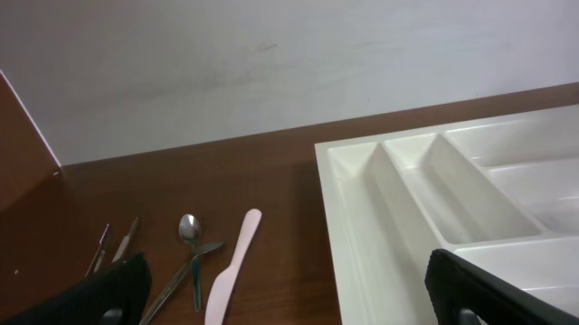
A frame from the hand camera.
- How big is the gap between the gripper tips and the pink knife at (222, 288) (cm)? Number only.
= 23.7
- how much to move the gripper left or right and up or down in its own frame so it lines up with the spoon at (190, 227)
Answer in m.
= 0.126 to the left; 0.162 down
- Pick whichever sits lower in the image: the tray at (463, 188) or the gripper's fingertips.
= the gripper's fingertips
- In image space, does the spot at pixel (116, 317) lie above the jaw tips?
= no
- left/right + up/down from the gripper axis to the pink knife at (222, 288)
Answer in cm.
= 7.0 to the left; 17.6 down
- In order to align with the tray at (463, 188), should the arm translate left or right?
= right
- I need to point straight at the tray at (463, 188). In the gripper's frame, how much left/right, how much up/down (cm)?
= 20.2 to the right; 10.4 down
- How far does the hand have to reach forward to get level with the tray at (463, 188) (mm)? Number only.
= 224
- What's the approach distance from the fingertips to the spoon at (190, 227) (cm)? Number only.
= 22.4
